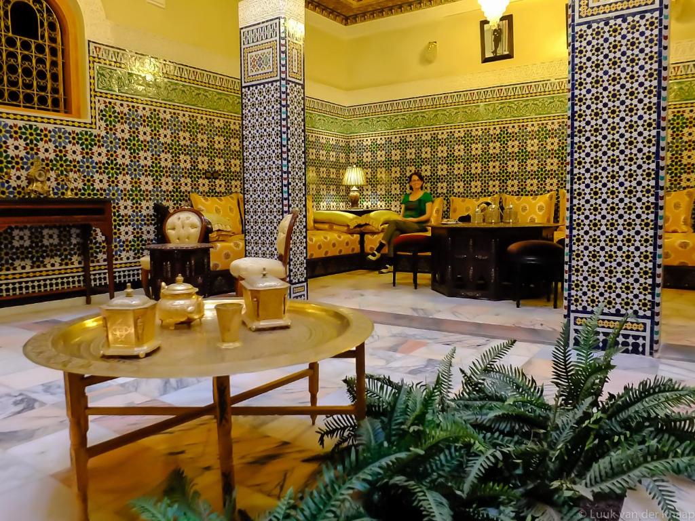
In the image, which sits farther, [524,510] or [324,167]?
[324,167]

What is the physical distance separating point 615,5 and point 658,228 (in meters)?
1.61

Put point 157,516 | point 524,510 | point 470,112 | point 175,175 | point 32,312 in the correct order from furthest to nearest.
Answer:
point 470,112 → point 175,175 → point 32,312 → point 524,510 → point 157,516

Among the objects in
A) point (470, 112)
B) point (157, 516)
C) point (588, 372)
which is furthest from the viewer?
point (470, 112)

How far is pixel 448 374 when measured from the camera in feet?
7.69

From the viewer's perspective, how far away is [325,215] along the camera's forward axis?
30.1ft

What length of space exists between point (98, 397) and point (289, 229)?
2155 mm

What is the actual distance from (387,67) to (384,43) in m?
0.45

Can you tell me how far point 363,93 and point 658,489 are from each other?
31.7ft

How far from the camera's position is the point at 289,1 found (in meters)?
5.65

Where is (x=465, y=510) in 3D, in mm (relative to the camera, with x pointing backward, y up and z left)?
(-1610, -743, -350)

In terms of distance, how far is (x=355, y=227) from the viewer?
9141 millimetres

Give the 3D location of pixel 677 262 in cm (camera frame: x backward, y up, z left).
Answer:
(-678, -2, -413)

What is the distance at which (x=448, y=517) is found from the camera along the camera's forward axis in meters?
1.45

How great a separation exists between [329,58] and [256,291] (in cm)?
904

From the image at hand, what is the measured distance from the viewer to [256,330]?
199 centimetres

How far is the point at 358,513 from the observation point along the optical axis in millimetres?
1512

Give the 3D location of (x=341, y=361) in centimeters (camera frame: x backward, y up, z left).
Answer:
(-359, -67, 4)

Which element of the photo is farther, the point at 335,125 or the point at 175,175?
the point at 335,125

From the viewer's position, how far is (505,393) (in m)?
2.30

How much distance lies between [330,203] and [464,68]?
3.36 m

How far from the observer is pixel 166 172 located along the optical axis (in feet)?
23.2

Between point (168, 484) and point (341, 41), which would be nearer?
point (168, 484)
